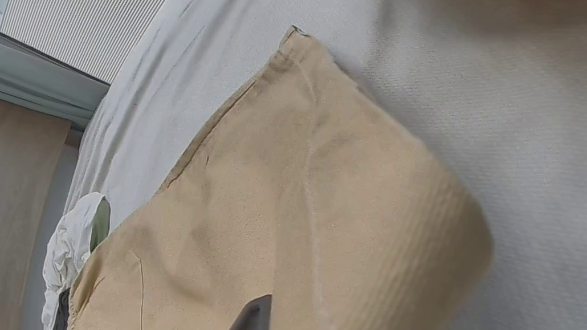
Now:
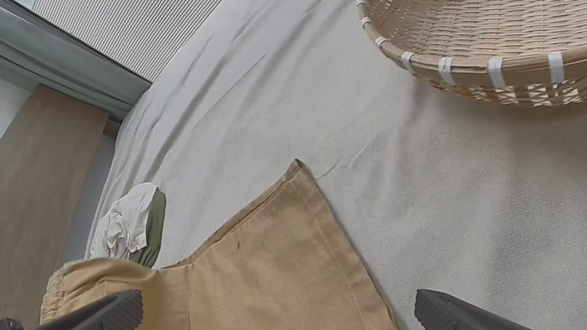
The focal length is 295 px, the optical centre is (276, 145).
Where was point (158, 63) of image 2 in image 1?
[118, 64]
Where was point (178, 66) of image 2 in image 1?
[132, 61]
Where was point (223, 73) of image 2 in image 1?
[166, 58]
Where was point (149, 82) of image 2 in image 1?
[108, 85]
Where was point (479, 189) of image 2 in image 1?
[512, 154]
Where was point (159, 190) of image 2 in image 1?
[104, 199]
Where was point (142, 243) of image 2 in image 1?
[88, 263]
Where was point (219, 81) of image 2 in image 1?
[161, 67]
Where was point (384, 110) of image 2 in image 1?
[339, 54]
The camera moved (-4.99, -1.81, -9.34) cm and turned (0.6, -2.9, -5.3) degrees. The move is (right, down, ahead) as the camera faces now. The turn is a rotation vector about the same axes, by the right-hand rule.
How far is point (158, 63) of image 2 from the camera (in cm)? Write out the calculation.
Same point in image 1: (118, 64)
Lens distortion: too large to triangulate
Depth ≈ 134.0 cm
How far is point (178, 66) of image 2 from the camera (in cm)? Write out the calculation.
Same point in image 1: (132, 61)
Lens distortion: too large to triangulate
Depth ≈ 103.5 cm
